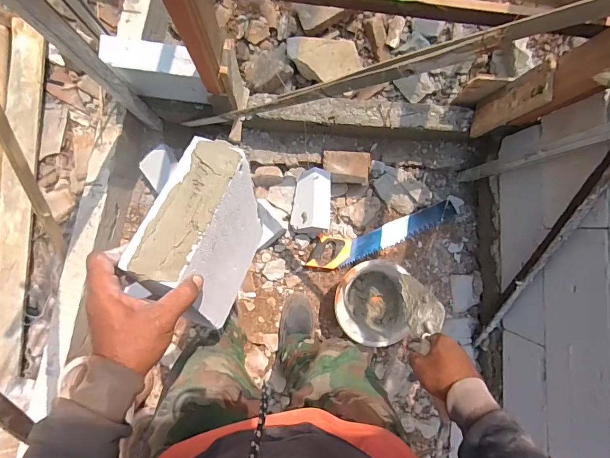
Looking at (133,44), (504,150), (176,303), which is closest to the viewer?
(176,303)

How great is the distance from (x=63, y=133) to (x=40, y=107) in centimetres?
11.7

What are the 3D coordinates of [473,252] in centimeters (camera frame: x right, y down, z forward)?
(61.3, 8.4, 136.0)

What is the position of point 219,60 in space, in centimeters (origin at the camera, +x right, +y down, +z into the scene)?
(-19.6, -38.5, 85.1)

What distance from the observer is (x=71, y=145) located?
145.5 centimetres

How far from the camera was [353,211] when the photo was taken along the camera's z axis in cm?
133.0

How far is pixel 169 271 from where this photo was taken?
0.414 metres

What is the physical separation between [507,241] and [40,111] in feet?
5.704

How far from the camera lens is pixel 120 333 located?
1.237ft

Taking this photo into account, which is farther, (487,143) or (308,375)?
(487,143)

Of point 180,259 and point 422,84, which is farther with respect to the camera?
point 422,84

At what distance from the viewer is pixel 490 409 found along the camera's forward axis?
1.454 ft

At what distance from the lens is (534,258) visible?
0.973 meters

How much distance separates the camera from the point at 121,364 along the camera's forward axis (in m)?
0.370

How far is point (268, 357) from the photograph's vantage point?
4.194 ft

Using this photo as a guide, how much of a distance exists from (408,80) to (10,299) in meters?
1.619

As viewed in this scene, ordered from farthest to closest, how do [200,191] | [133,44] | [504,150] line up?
[504,150]
[133,44]
[200,191]

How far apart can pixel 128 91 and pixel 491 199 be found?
115.0cm

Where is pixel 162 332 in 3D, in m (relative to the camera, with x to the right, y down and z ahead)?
(-0.148, 0.108, 0.388)

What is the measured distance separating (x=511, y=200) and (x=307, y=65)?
0.790m

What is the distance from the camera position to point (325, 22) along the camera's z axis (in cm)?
129.2

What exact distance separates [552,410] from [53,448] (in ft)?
3.672

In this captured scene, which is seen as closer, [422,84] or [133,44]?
[133,44]
